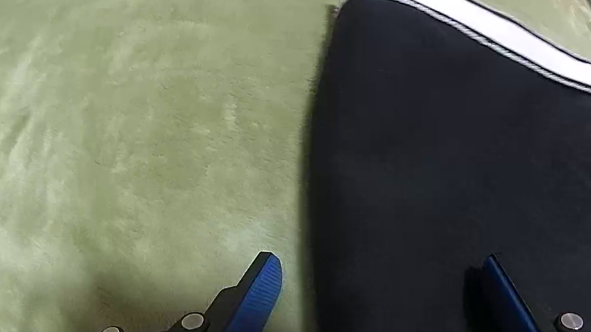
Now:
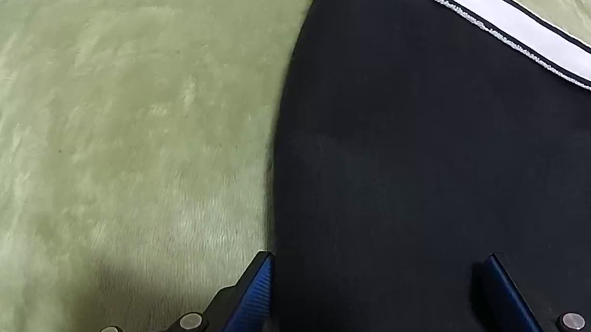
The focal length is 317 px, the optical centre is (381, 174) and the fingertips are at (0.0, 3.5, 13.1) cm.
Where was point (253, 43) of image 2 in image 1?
[293, 64]
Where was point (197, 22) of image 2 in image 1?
[237, 40]
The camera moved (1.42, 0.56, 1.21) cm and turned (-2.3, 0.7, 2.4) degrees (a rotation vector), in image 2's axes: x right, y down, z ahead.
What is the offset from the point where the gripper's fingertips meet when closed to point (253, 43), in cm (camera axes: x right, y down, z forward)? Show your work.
In image 1: (293, 64)
Lens distortion: too large to triangulate
Depth ≈ 15.0 cm
Right of the camera ≈ -6.9 cm
Down from the camera ≈ -7.0 cm
Offset = (right, down, depth) − fingertips = (-6.9, -7.0, 15.0) − (0.0, 3.5, 13.1) = (-6.9, -10.5, 1.9) cm
Would closing now pinch that exact spot? no
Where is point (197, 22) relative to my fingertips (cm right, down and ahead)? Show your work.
In image 1: (237, 40)
Lens distortion: too large to triangulate
Depth ≈ 14.2 cm
Right of the camera ≈ -10.4 cm
Down from the camera ≈ -8.6 cm
Offset = (right, down, depth) − fingertips = (-10.4, -8.6, 14.2) − (0.0, 3.5, 13.1) = (-10.4, -12.1, 1.1) cm
Would closing now pinch that exact spot? no
